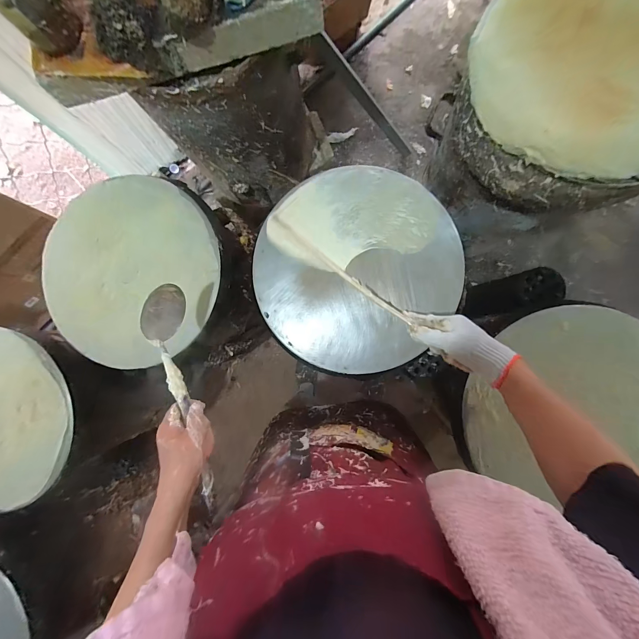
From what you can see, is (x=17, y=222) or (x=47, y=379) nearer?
(x=47, y=379)

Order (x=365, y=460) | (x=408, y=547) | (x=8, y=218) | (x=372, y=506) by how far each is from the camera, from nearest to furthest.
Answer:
(x=408, y=547) → (x=372, y=506) → (x=365, y=460) → (x=8, y=218)

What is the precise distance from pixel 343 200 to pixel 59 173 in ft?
6.010

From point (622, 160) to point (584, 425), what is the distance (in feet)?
1.506

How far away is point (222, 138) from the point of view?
0.653m

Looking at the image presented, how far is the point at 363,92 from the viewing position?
1058 millimetres

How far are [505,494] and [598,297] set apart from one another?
1.560 m

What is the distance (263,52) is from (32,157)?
199.3 centimetres

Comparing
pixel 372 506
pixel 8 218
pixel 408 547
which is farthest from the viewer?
pixel 8 218

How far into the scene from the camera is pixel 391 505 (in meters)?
0.262

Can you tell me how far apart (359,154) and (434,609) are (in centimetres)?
157.6

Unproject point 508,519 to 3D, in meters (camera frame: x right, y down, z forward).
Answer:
(0.132, 0.140, 0.203)

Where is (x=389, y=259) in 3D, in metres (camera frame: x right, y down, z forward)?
(0.132, -0.113, 0.546)

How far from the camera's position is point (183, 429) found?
0.400 m

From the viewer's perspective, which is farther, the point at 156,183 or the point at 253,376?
the point at 253,376

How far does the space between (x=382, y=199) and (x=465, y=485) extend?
485 mm

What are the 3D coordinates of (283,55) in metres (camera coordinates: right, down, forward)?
(-0.070, -0.509, 0.560)

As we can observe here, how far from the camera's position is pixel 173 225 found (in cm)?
56.7

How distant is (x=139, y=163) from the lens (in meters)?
1.245

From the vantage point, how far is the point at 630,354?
1.659 feet

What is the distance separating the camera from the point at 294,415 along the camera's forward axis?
0.776 meters

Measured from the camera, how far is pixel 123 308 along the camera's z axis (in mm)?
581

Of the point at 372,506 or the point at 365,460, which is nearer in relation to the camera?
the point at 372,506
